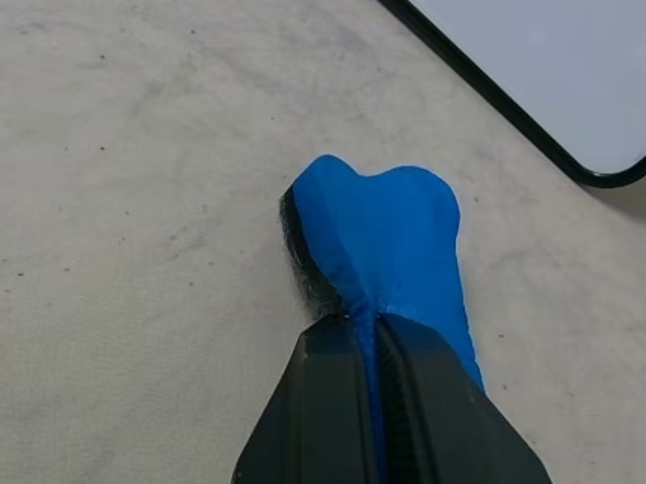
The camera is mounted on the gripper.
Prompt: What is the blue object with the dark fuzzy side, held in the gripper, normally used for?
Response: It looks like a board eraser, which is used for wiping marker off a whiteboard.

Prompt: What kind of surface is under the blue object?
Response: A pale, off-white flat surface

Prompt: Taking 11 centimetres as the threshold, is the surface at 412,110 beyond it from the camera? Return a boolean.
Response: true

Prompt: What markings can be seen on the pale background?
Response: It has small dark specks and faint grey smudges scattered over it.

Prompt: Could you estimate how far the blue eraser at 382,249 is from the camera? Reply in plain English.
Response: Roughly 11.2 centimetres.

